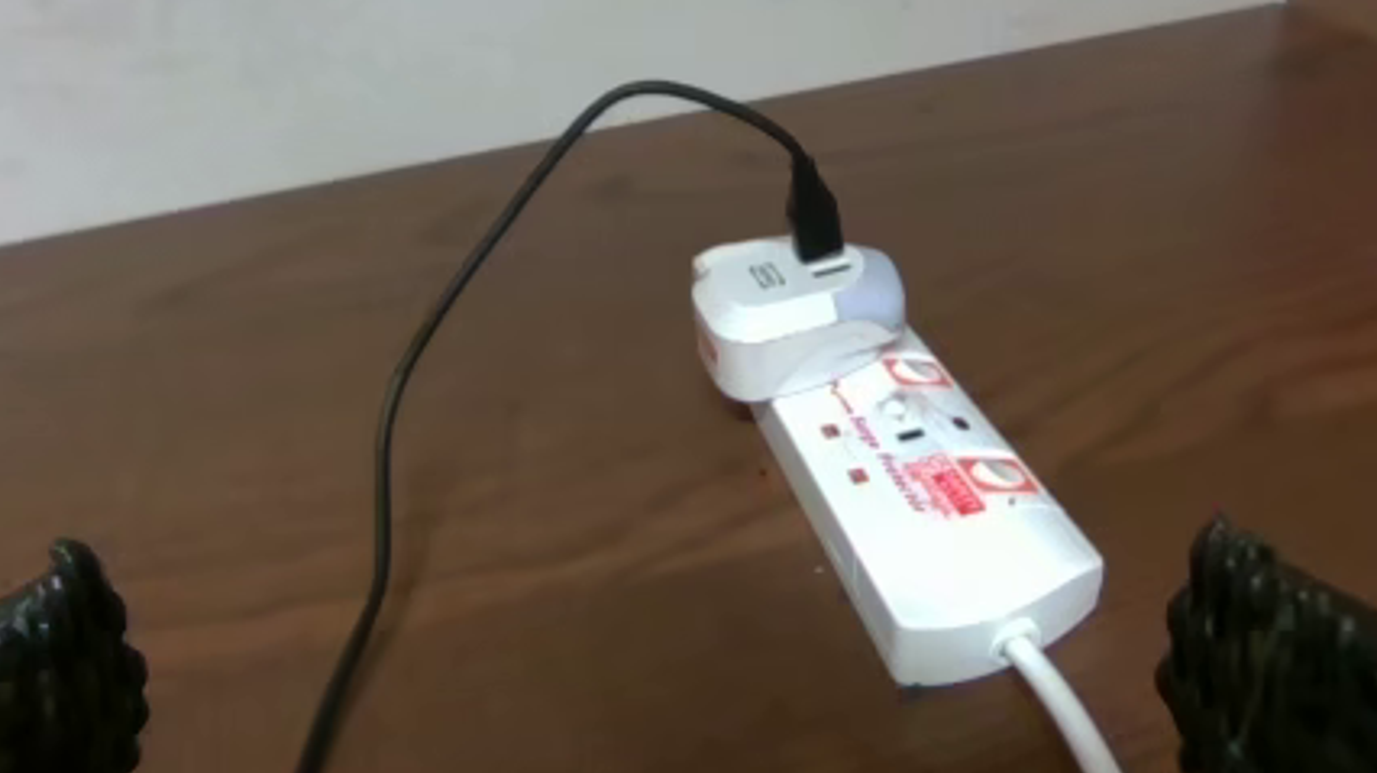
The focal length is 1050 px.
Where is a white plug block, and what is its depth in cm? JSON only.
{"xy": [961, 557], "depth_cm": 28.1}
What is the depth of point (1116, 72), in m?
0.615
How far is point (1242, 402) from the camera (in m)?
0.360
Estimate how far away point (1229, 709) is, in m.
0.081
